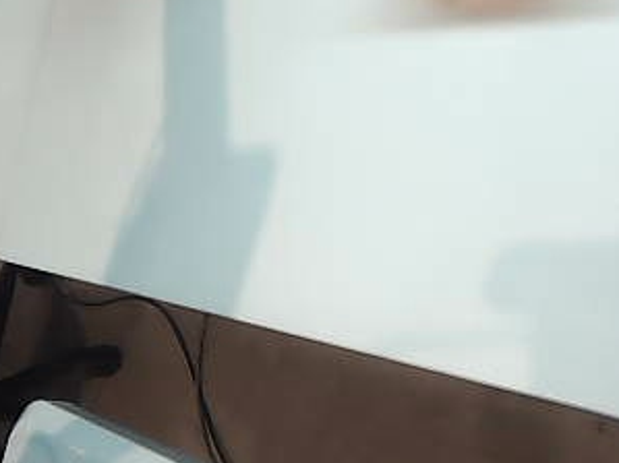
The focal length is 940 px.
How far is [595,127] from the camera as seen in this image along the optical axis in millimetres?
366

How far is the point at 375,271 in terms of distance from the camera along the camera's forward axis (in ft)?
1.417

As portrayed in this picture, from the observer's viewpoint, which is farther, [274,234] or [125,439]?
[125,439]

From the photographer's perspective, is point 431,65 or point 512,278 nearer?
point 512,278

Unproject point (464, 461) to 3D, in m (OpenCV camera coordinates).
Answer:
(0.220, 0.328, 1.328)

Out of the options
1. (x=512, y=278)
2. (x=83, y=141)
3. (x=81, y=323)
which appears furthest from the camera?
(x=81, y=323)

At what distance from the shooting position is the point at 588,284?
1.162 ft

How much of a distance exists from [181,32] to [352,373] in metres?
0.998

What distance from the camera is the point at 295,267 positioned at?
471mm

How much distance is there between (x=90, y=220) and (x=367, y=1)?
252 mm

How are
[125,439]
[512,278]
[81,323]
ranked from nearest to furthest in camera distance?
1. [512,278]
2. [125,439]
3. [81,323]

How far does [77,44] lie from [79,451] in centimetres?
28.8

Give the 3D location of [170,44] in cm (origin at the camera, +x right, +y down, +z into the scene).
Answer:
(-8.6, -11.7, 59.0)

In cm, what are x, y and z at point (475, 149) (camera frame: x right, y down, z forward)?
(7.1, -3.5, 40.4)

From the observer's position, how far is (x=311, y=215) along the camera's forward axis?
47.0cm

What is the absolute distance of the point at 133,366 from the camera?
194.9 cm

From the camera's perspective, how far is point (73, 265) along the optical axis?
2.046 ft

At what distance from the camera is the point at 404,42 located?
447 mm

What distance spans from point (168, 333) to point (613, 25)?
159.1cm

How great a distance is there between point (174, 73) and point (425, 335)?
26.4 cm

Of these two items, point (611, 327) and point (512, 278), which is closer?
point (611, 327)

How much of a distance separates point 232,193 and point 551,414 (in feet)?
2.817

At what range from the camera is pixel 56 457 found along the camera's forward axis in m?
0.589
